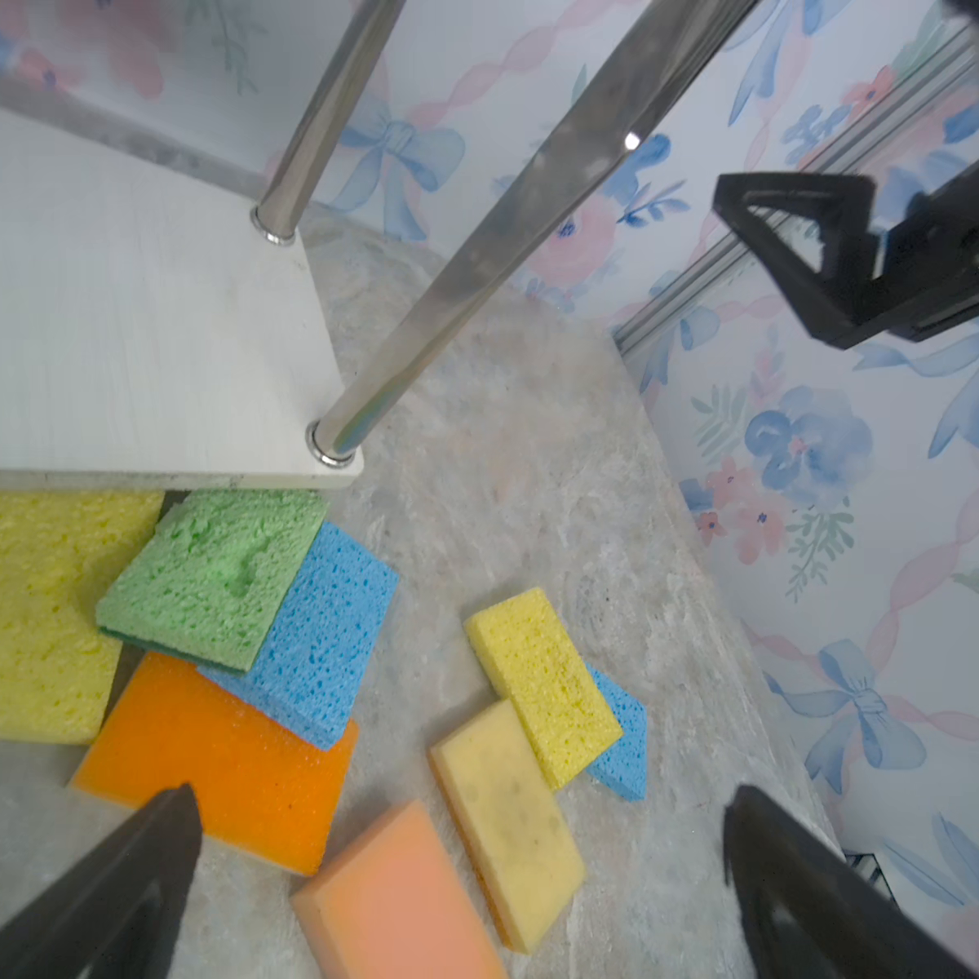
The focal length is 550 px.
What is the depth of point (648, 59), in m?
0.17
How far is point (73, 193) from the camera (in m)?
0.29
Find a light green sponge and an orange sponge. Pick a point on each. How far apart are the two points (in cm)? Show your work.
Light green sponge: at (192, 603), depth ≈ 25.2 cm
Orange sponge: at (181, 732), depth ≈ 25.1 cm
Offset across the image ≈ 5.5 cm
Depth offset = 25.2 - 25.1 = 0.1 cm
Straight-line distance = √(offset across the image² + depth offset²) = √(5.5² + 0.1²) = 5.5 cm
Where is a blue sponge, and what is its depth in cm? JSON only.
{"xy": [301, 681], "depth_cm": 27.9}
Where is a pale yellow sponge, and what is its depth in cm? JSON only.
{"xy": [529, 657], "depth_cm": 40.6}
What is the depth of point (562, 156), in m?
0.20
